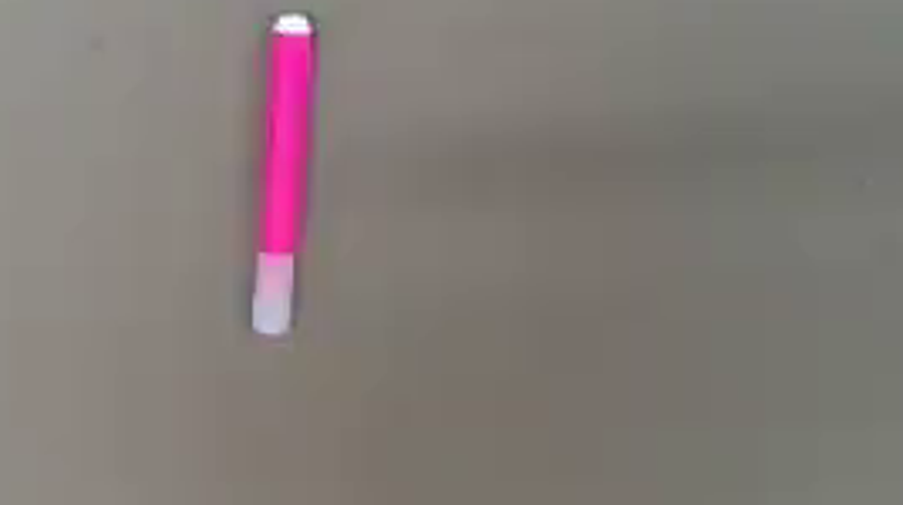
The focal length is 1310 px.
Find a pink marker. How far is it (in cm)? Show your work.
Location: (291, 79)
Edge pixels: (274, 335), (295, 16)
Size in the image = sqrt((295 - 274)**2 + (335 - 16)**2) = 320 px
Real size ~ 13.4 cm
Distance from the camera = focal length * real size / size in the image = 1310 * 13.4 / 320 = 54.9 cm
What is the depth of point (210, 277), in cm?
55.4
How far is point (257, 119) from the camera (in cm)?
53.3
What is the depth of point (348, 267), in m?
0.55
